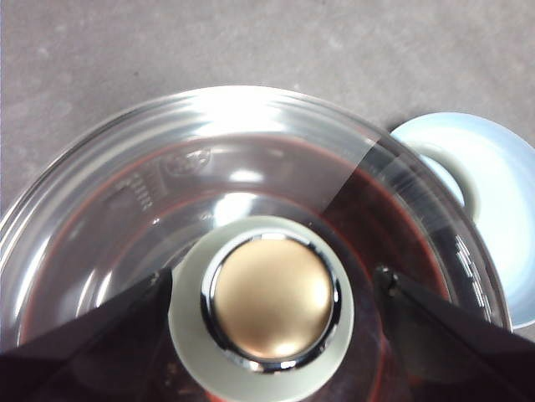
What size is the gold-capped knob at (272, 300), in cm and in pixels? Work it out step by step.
Actual span ≈ 3.8 cm
Edge pixels: (272, 239), (272, 358)
Apparent span = 358 − 239 = 119 px
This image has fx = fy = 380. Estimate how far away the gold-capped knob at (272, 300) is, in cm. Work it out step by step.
Distance = focal length × actual span ÷ apparent span = 380 × 3.8 ÷ 119 = 12.1 cm
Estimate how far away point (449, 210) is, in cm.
21.2
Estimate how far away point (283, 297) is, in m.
0.13
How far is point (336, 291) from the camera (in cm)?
13.3
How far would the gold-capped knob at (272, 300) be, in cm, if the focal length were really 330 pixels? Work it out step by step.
Distance = focal length × actual span ÷ apparent span = 330 × 3.8 ÷ 119 = 10.5 cm
